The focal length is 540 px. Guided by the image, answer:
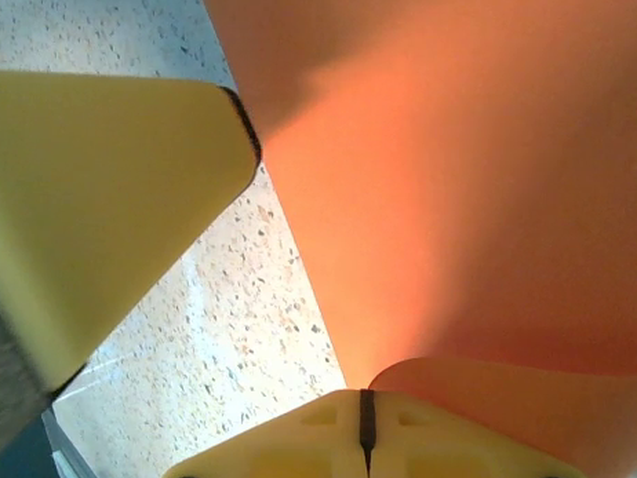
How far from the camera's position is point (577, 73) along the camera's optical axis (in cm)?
6.8

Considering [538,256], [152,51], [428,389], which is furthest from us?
[152,51]

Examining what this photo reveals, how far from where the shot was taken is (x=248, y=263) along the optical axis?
0.159 metres

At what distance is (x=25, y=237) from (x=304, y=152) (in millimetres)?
73

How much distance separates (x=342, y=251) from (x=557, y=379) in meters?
0.055

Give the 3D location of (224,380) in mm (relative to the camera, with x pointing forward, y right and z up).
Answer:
(199, -34, -51)

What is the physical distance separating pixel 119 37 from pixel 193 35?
0.170ft

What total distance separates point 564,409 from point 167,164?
0.067 m

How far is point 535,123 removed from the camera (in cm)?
7.5

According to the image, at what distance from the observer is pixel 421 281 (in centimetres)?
10.4

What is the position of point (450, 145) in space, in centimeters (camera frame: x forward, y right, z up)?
(8.8, 2.2, 1.6)

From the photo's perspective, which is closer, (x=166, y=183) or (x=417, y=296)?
(x=166, y=183)

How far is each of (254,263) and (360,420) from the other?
8.5cm

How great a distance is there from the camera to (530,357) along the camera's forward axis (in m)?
0.088

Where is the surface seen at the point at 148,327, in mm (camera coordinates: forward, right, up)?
(250, -76, -40)

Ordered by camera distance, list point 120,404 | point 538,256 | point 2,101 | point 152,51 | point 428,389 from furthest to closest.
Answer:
point 120,404, point 152,51, point 428,389, point 538,256, point 2,101

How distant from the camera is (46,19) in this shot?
23.9 centimetres

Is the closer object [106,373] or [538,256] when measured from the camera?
[538,256]

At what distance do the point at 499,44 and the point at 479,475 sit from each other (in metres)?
0.059

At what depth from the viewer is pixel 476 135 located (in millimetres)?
83

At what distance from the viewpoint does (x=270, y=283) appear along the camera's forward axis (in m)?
0.153

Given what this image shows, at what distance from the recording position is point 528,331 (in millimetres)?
87

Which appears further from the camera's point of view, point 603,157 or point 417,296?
point 417,296
